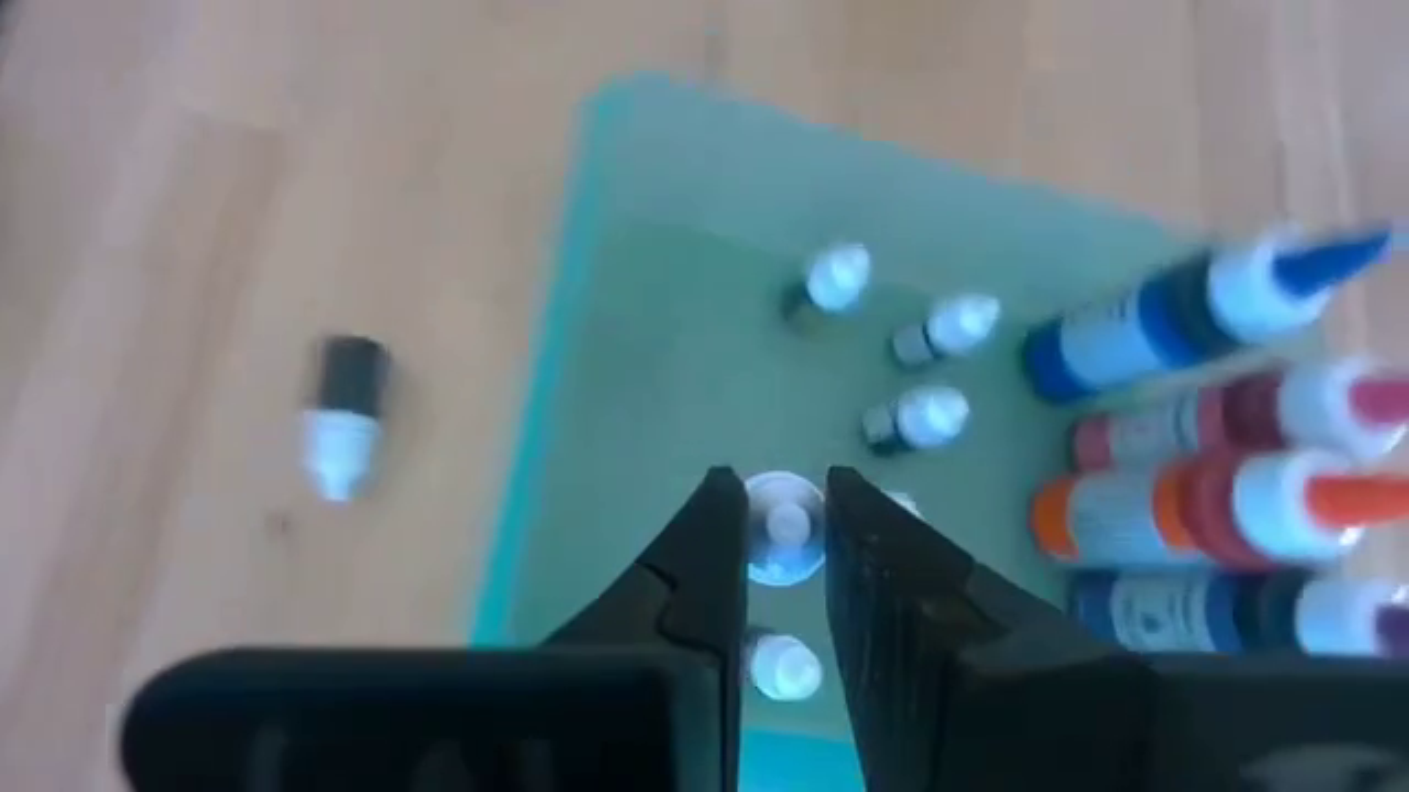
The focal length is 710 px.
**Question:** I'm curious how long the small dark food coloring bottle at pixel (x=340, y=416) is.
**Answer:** About 4.8 cm.

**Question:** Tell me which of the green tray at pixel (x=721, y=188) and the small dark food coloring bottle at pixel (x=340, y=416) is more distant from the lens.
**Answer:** The green tray is the farther one.

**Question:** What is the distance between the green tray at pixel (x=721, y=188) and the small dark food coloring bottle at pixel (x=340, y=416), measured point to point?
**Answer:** About 15.7 cm apart.

